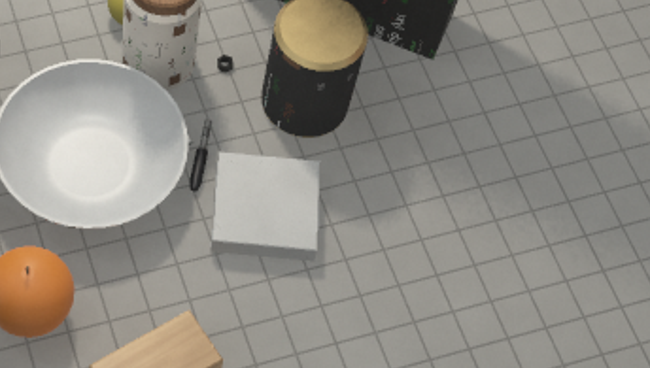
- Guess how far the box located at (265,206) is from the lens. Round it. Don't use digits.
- Four feet.
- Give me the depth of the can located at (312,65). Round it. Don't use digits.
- Four feet.
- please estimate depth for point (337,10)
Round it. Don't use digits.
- Four feet.
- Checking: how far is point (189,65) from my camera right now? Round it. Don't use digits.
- Four feet.
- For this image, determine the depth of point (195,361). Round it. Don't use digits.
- Four feet.
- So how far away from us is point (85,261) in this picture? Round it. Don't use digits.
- Four feet.
